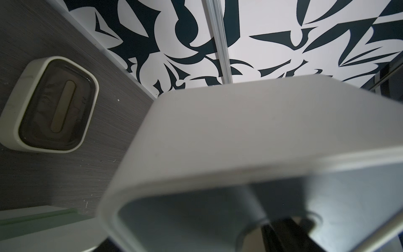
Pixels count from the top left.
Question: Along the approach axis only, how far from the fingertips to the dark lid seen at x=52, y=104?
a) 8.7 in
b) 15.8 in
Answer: a

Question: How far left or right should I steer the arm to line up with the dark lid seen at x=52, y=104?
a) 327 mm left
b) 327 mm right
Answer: a

